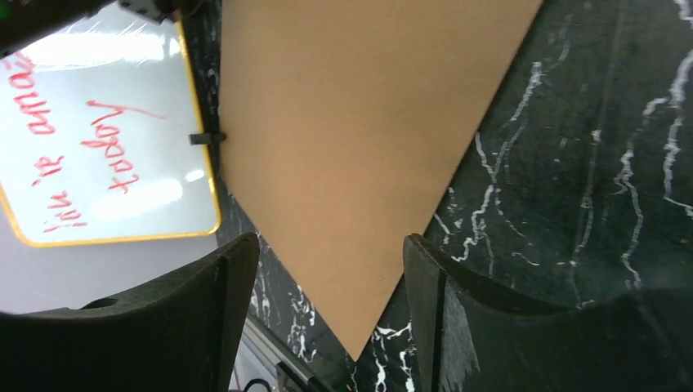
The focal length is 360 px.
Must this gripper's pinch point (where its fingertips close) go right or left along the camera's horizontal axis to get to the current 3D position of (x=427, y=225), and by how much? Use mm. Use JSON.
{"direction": "right", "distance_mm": 58}

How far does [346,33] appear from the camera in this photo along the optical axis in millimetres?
234

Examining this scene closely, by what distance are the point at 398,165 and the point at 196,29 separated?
0.347 m

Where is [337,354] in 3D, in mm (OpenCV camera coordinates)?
(-9, 157, 358)

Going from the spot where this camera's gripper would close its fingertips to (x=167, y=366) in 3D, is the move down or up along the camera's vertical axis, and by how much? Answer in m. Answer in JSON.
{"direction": "down", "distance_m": 0.017}

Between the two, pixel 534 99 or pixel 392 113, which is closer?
pixel 534 99

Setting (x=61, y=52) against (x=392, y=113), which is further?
(x=61, y=52)

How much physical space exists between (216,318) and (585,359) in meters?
0.089

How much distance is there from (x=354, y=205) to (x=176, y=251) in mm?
442

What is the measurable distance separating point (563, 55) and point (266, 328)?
478mm

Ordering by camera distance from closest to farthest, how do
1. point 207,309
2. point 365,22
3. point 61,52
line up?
point 207,309, point 365,22, point 61,52

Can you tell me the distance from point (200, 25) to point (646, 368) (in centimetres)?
48.6

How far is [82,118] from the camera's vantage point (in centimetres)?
41.5

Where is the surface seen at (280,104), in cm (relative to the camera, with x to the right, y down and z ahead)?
(-6.0, -8.6, 32.2)

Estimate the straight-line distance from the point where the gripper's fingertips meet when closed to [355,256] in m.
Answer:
0.144

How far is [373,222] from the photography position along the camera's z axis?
0.262 metres

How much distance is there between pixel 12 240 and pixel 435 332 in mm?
587

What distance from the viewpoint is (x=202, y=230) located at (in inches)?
18.62

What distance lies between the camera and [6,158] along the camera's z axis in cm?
42.4

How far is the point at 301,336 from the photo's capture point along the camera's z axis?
41.5 centimetres

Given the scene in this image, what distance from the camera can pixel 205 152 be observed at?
0.441 m

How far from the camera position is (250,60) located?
34.5cm

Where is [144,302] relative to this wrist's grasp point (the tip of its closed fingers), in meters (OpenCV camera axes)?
(-0.035, 0.004, -0.074)

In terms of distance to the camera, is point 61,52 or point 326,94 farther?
point 61,52

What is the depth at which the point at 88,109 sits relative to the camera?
0.413 metres

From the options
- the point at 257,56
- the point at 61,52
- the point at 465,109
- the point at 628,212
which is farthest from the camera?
the point at 61,52

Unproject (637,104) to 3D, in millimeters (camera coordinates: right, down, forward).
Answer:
(108, -36, 131)
